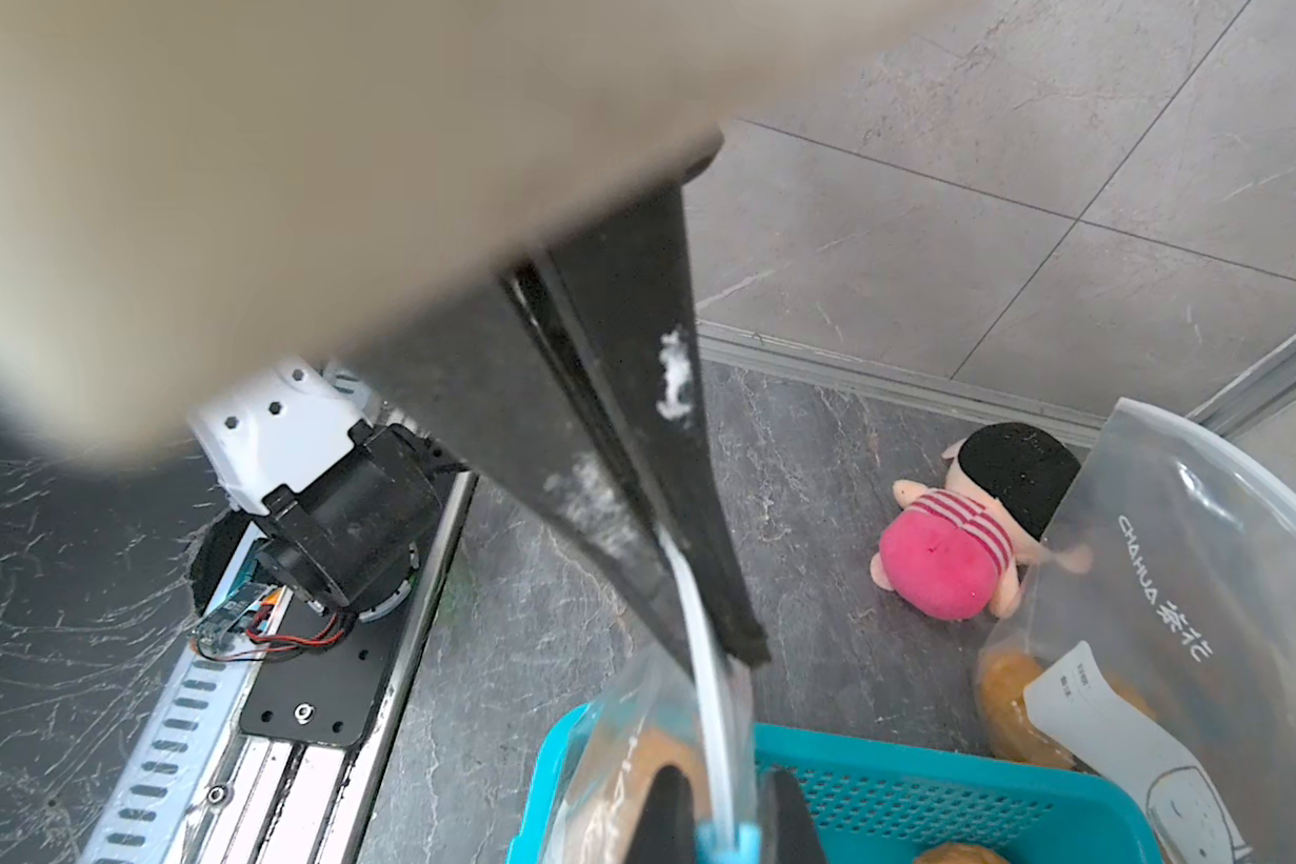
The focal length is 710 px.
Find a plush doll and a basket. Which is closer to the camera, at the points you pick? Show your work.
Plush doll: at (960, 541), depth ≈ 52.2 cm
Basket: at (897, 800), depth ≈ 41.7 cm
Compare the depths: 41.7 < 52.2
Closer: basket
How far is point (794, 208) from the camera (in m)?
0.61
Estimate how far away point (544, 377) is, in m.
0.09
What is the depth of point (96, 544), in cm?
44.3
